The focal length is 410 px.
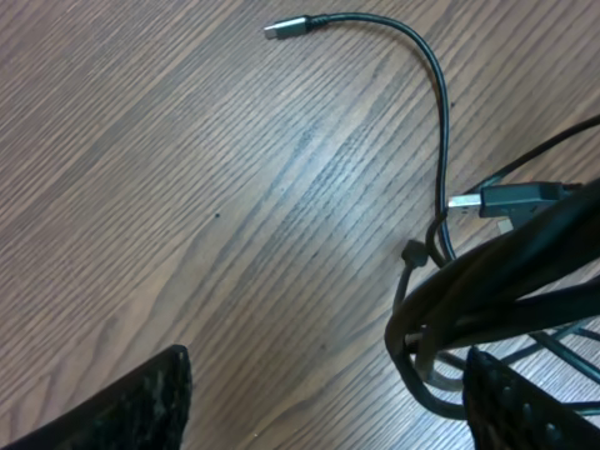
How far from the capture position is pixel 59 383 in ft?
0.91

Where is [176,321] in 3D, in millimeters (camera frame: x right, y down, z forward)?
(-81, 64, 277)

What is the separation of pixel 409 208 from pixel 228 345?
0.15 meters

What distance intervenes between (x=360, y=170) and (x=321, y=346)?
0.12 meters

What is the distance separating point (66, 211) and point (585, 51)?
376 mm

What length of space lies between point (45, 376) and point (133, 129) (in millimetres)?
173

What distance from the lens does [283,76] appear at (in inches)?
11.04

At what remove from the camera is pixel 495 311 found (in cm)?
7.1

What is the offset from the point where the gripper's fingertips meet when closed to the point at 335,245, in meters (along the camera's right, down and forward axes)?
(0.017, -0.020, 0.179)

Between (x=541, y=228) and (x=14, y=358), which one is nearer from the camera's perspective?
(x=541, y=228)

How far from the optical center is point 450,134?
27.4 cm

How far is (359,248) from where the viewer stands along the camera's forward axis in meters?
0.27

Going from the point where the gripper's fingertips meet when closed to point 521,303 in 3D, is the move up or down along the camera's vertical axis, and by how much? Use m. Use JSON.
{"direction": "up", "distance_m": 0.020}

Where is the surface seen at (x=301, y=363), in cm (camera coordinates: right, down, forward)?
(0.2, 9.2, 27.2)

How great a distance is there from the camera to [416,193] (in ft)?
0.90

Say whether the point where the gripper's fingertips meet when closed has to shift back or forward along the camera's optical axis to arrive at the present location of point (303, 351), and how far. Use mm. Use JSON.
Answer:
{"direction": "forward", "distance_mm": 177}

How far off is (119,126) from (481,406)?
27.6cm

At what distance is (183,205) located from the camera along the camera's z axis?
280mm

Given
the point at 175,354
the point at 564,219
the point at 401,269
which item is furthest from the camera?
the point at 401,269

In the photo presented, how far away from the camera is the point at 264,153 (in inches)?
10.98

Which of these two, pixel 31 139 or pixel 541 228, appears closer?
pixel 541 228

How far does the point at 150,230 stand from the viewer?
28.0cm

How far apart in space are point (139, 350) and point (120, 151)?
133mm

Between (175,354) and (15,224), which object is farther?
(15,224)

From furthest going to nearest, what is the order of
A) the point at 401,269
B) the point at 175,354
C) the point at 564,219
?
the point at 401,269
the point at 175,354
the point at 564,219

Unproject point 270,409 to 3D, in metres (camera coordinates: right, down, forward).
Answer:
(-0.019, 0.123, 0.271)

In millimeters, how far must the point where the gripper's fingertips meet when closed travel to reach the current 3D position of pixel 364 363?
188
